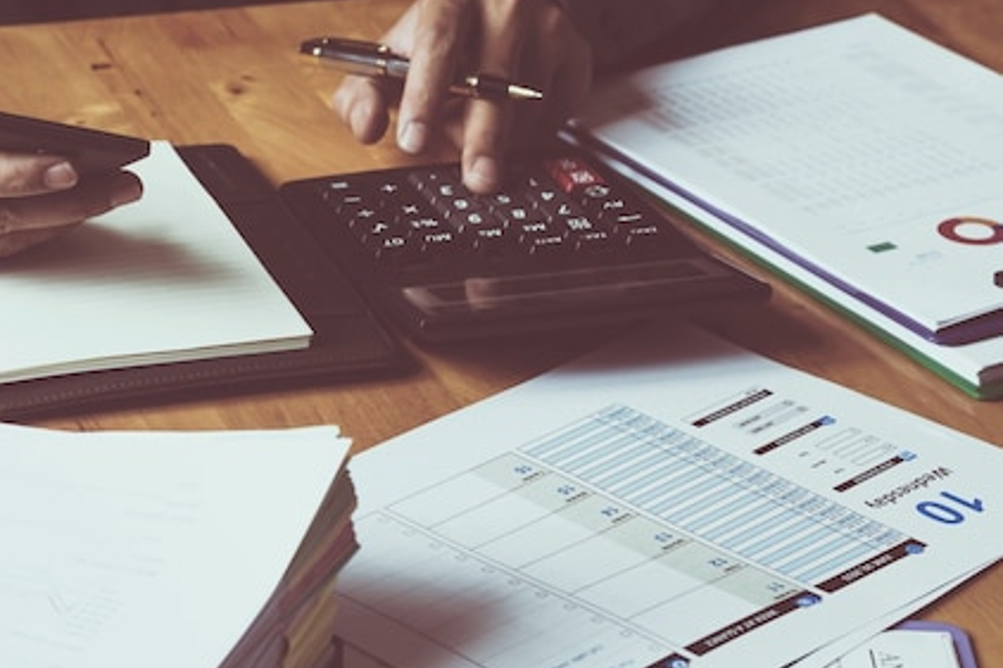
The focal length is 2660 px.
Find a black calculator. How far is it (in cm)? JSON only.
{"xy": [514, 248], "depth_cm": 119.3}
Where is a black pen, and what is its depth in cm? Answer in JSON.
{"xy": [400, 67], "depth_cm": 133.7}
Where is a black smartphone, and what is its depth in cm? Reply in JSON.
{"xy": [39, 139], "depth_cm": 112.1}
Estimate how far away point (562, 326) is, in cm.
114.6
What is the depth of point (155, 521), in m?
0.936
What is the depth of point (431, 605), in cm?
99.7
